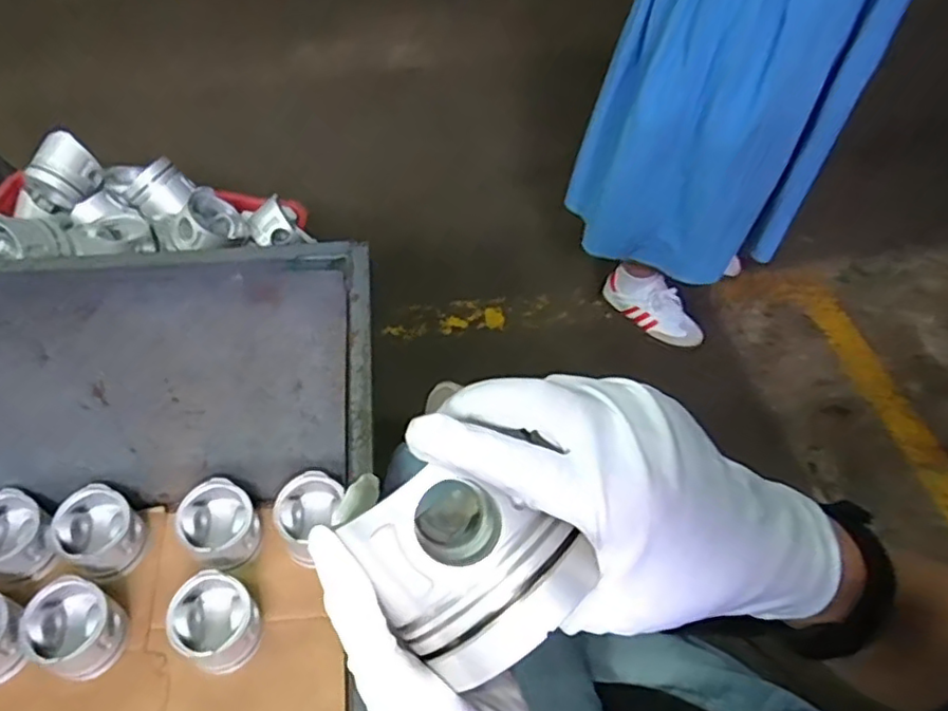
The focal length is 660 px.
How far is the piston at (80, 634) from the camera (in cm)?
84.6
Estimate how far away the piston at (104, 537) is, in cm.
92.0
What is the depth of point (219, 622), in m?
0.801
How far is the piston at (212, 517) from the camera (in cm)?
89.5
